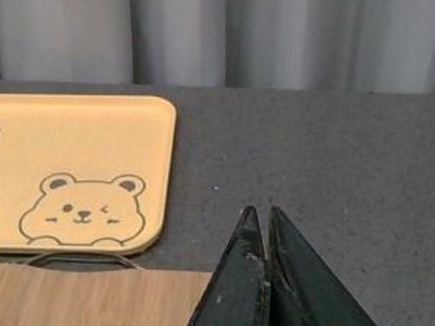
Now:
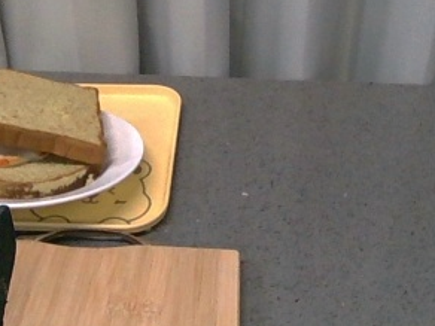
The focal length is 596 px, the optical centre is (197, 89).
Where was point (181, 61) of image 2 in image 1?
[176, 70]
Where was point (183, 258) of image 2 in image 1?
[179, 282]
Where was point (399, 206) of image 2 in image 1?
[402, 224]
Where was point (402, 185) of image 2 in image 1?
[405, 201]
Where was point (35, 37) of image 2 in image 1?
[25, 47]
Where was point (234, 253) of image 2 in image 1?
hidden
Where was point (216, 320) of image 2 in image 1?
out of view
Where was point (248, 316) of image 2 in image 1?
out of view
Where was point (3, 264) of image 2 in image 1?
on the gripper
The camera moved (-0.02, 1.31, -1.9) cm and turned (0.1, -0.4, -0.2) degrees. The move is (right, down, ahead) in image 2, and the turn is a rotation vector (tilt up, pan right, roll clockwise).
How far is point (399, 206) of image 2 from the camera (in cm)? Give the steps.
Same point in image 1: (402, 224)
Lens distortion: small
With the camera's turn undone = (402, 224) rotated by (-0.1, 0.4, 0.2) degrees = (406, 226)
Shift in y = 226 - 206 = 20 px
Pixels from centre = 226 - 89 = 137 px
Depth = (focal length * move down - pixels from centre * move ahead) / shift = (596 * 1.31 - 137 * (-1.9)) / 20 = (780.76 - (-260.3)) / 20 = 1041.06 / 20 = 52.1 cm
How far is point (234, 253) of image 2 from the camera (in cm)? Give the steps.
Same point in image 1: hidden, so can't triangulate
Depth ~ 45.1 cm
